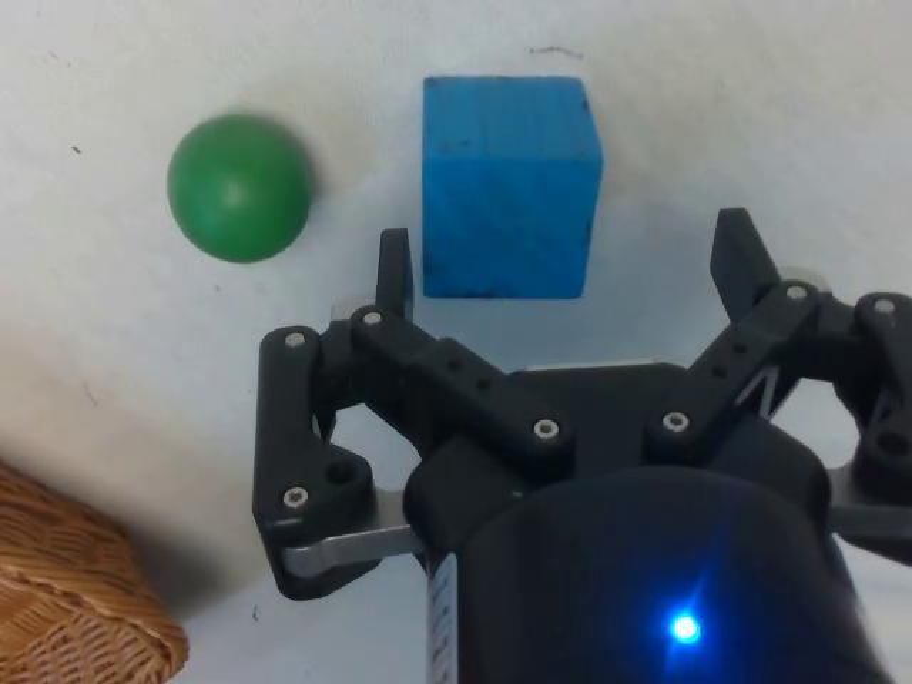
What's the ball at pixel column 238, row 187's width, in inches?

1.7 inches

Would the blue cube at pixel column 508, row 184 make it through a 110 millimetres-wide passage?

yes

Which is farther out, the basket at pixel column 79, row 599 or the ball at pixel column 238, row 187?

Farther: the basket

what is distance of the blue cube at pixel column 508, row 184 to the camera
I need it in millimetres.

It's 237 millimetres away.

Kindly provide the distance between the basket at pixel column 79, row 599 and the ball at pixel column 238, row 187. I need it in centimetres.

The distance is about 20.1 centimetres.

